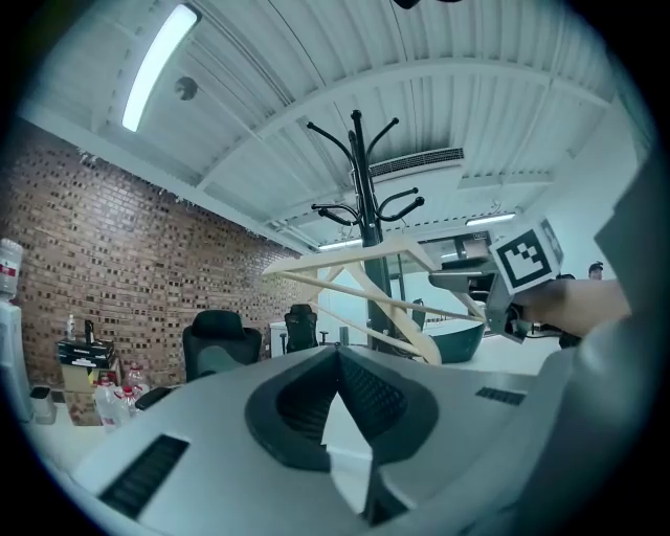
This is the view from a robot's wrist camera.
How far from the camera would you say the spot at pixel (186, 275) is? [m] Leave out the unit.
1.773
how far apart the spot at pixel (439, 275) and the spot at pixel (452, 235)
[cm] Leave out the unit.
523.2
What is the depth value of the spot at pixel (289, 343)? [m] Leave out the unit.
2.540
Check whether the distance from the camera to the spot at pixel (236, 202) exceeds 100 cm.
yes
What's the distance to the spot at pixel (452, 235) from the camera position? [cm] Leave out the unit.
405.7
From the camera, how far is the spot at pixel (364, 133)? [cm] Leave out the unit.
169.1
